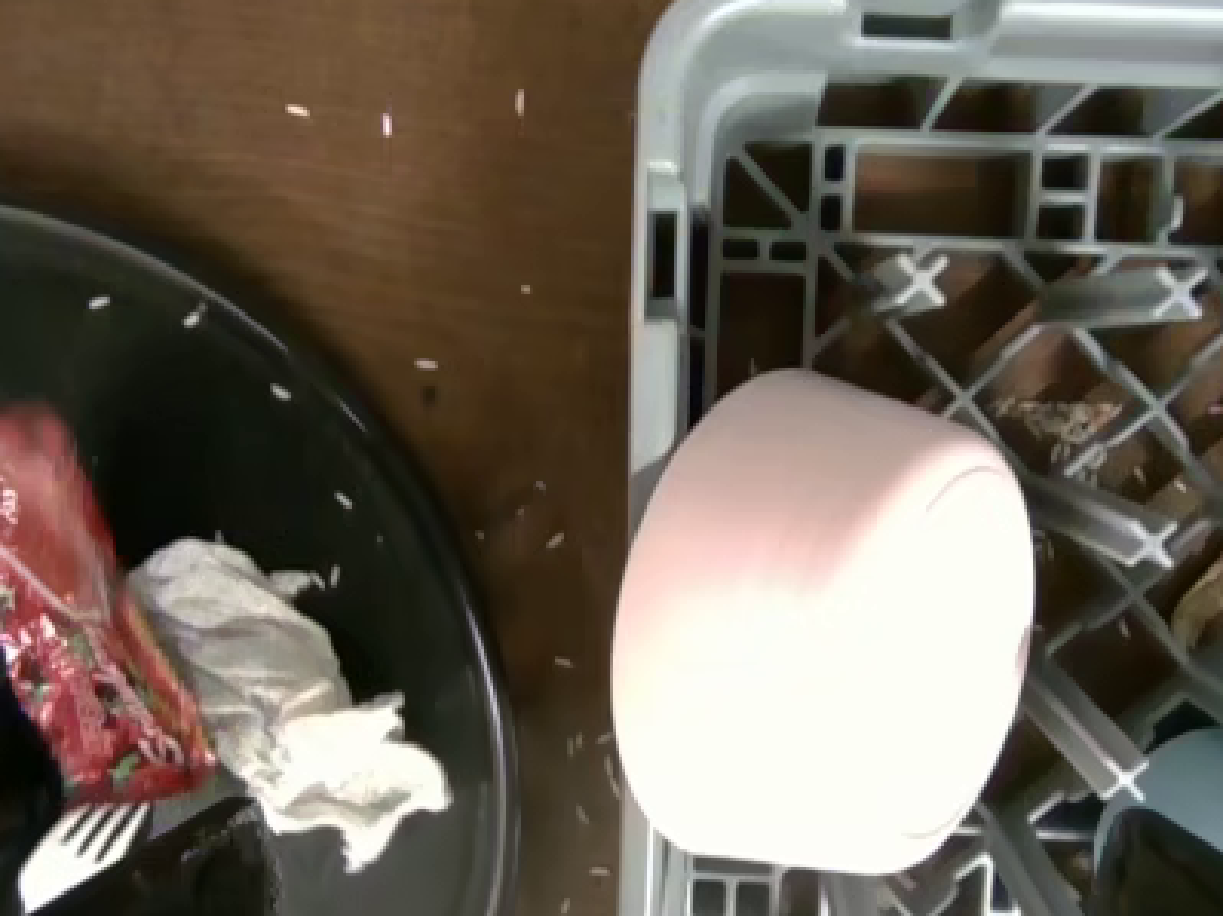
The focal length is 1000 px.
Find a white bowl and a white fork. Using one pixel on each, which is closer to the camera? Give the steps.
White bowl: at (826, 595), depth ≈ 18.5 cm
White fork: at (99, 828), depth ≈ 32.6 cm
Compare the depths: 18.5 < 32.6
Answer: white bowl
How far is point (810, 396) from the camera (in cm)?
21.7
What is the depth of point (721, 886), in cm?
31.1
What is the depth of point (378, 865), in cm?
32.8
